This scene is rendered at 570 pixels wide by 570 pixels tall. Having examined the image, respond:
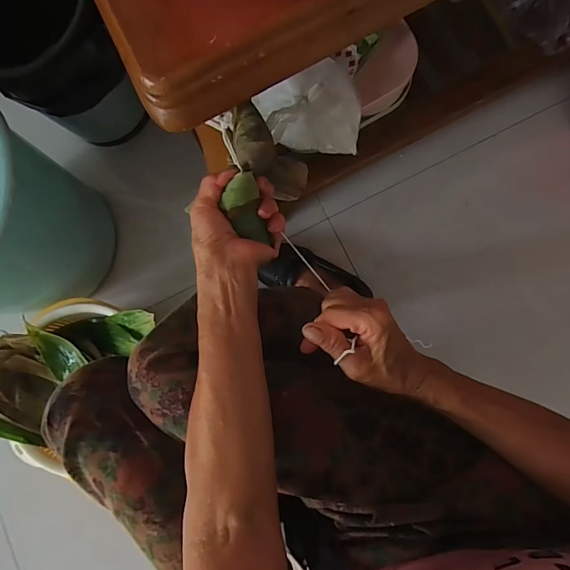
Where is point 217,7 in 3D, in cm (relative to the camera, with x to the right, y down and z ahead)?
(-4.9, -20.0, 27.7)

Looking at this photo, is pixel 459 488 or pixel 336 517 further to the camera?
pixel 336 517

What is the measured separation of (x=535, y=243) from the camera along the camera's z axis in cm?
73.1

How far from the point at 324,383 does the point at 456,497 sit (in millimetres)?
132

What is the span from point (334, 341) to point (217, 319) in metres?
0.097

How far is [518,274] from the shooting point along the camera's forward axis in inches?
29.06

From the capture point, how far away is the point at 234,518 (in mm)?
254

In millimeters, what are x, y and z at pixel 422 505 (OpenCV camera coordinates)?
(103, 166, 289)

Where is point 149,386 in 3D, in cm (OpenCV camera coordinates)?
(-11.7, 8.8, 33.1)

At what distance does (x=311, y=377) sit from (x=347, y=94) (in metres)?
0.410

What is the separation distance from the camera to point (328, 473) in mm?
315

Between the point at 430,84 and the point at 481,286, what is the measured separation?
0.377m

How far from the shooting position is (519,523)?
0.898 feet

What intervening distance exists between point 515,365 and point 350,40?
26.96 inches

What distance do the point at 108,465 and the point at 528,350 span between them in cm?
74.4

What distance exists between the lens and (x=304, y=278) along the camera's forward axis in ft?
2.090

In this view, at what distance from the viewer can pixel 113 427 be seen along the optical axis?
350 mm

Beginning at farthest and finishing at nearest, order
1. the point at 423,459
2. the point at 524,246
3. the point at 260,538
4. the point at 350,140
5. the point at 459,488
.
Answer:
the point at 524,246
the point at 350,140
the point at 423,459
the point at 459,488
the point at 260,538

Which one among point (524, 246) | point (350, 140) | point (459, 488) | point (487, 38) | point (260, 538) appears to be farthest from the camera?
point (524, 246)

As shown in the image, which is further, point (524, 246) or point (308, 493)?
point (524, 246)

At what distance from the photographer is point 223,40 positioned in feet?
0.920

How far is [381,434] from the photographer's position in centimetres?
32.3

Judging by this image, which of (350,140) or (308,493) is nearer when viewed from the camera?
(308,493)
